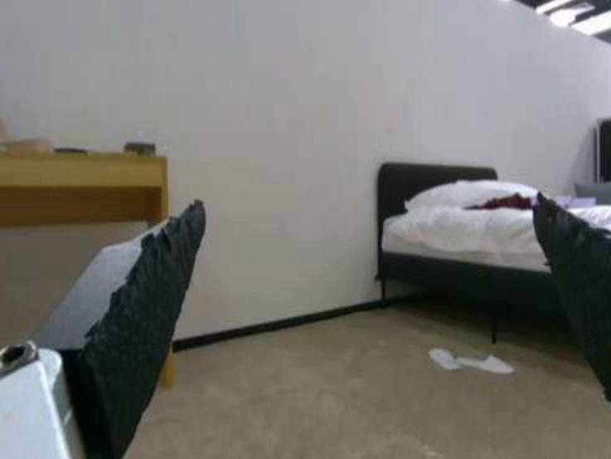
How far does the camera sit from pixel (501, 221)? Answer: It's about 85.4in away.
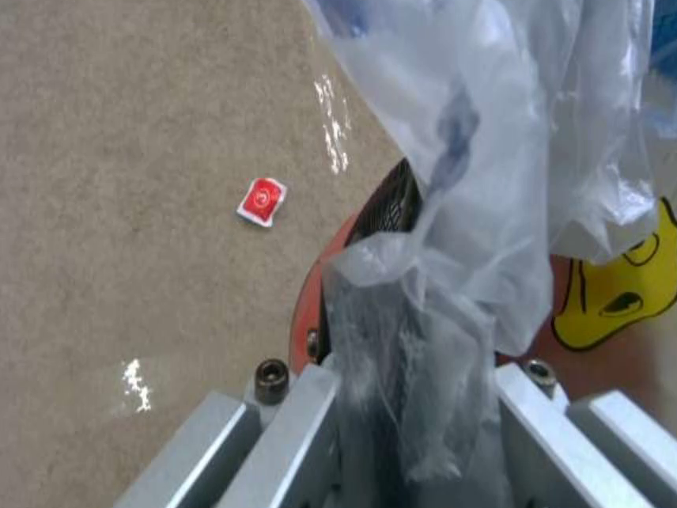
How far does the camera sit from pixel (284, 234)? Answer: It's about 19.5in away.
